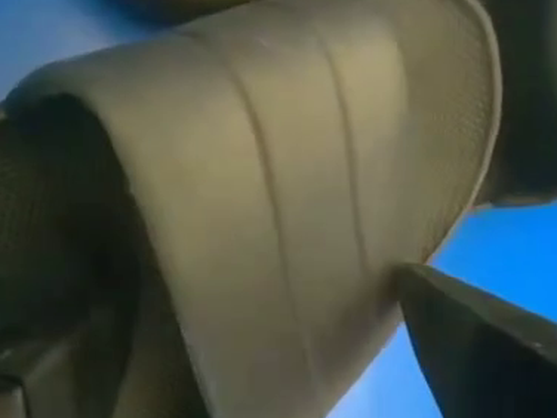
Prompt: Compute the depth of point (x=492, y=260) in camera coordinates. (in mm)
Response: 223 mm.

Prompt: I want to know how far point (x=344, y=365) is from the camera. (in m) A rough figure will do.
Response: 0.11 m.

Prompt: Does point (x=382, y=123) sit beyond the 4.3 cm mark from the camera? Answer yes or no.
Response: Yes.

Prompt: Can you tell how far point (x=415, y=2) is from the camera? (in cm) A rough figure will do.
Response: 12 cm.

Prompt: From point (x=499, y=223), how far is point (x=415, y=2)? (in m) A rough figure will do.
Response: 0.13 m.

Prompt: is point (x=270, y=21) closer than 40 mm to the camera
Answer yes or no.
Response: No.

